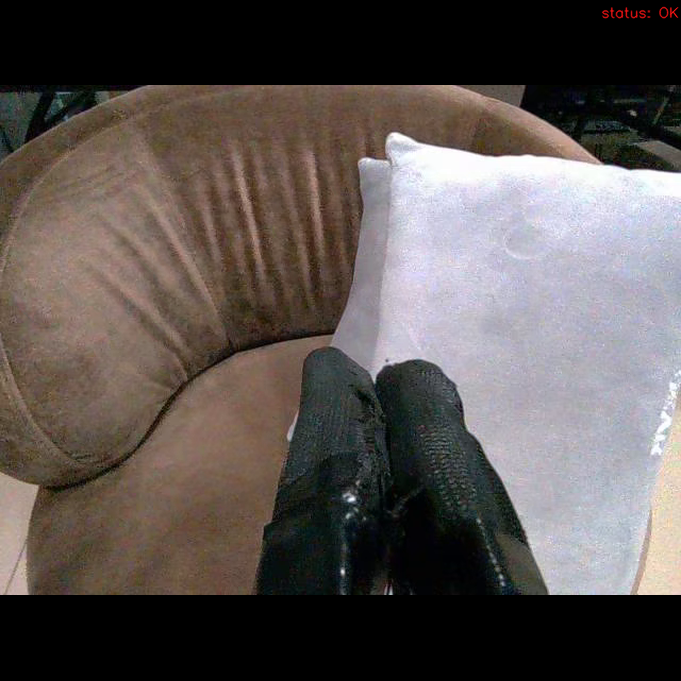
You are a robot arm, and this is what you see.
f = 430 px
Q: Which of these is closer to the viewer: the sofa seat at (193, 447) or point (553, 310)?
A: point (553, 310)
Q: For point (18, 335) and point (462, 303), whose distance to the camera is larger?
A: point (18, 335)
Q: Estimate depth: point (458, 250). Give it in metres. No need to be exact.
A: about 0.32 meters
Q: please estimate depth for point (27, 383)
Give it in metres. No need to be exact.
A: about 0.43 meters
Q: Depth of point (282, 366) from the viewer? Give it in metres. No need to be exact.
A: about 0.66 meters
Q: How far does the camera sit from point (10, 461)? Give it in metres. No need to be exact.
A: about 0.46 meters
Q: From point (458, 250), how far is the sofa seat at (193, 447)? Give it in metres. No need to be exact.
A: about 0.41 meters
